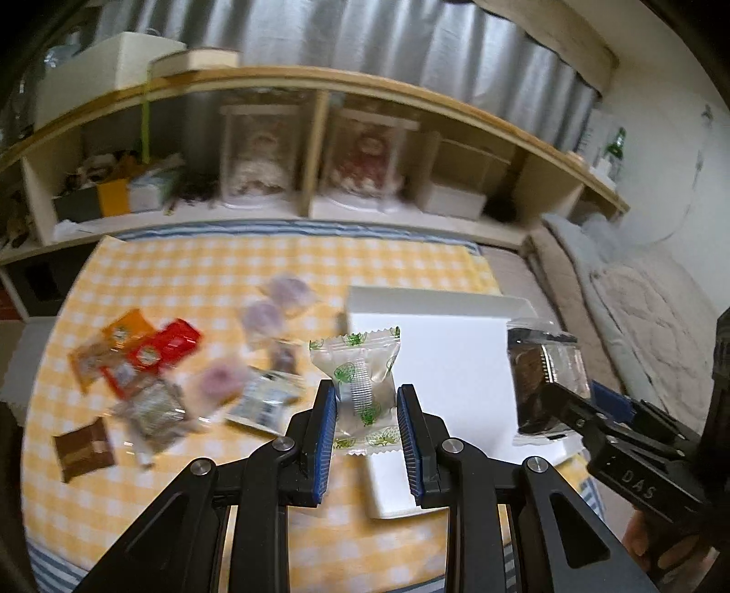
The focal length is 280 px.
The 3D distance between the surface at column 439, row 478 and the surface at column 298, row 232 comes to 0.483 m.
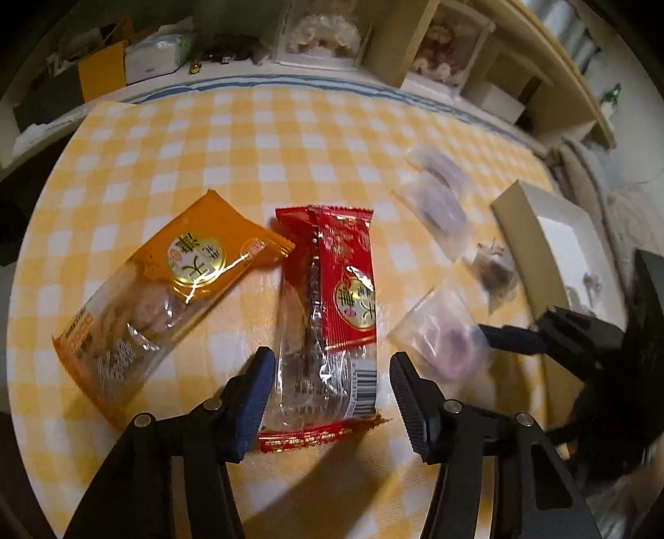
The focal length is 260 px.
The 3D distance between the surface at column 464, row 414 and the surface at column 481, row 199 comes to 0.277 m.
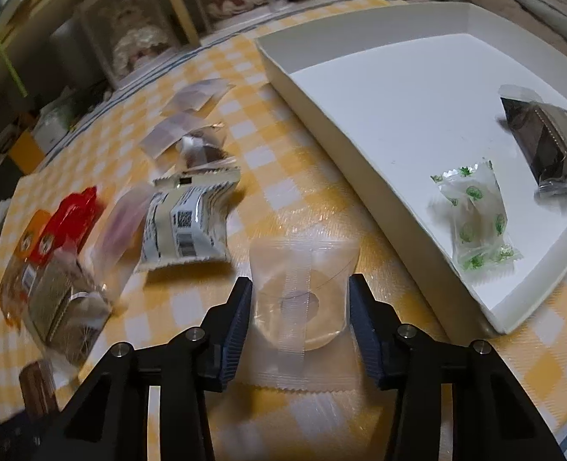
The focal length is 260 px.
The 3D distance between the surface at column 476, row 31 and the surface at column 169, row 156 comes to 0.398 m.
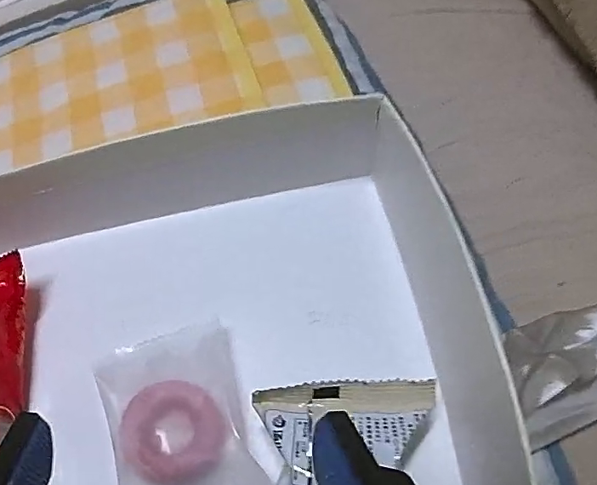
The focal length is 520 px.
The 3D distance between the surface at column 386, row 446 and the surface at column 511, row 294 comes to 0.106 m.
